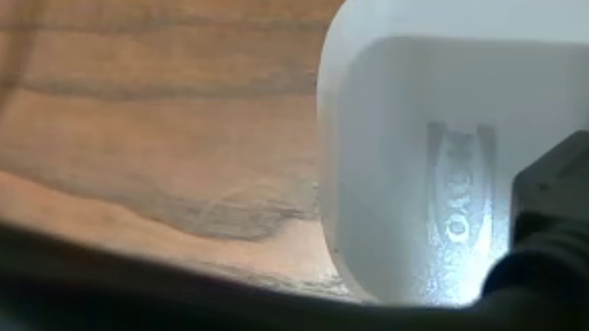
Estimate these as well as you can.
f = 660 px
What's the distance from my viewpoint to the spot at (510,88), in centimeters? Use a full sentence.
The distance from the camera to the spot at (510,88) is 7.0cm.
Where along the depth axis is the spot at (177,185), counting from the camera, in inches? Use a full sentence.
The spot at (177,185) has a depth from the camera of 7.3in.
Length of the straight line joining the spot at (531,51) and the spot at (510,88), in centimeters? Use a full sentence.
Taking depth into account, the spot at (531,51) and the spot at (510,88) are 0.5cm apart.
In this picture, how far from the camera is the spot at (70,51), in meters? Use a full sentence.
The distance from the camera to the spot at (70,51) is 0.192m.
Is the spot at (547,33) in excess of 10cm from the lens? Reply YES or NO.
NO
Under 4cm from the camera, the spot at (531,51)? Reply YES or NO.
NO
